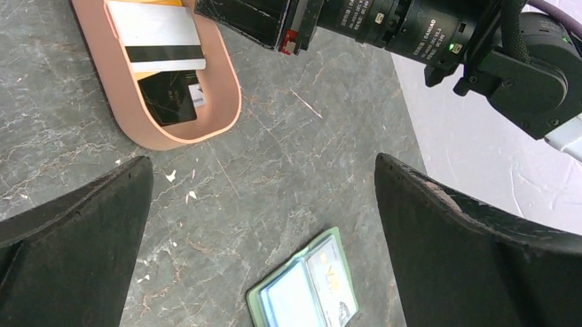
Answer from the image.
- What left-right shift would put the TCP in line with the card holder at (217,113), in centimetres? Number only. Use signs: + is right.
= -4
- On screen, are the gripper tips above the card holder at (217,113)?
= no
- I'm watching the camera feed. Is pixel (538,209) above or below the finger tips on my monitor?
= below
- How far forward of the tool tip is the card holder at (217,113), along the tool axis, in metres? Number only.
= 0.13
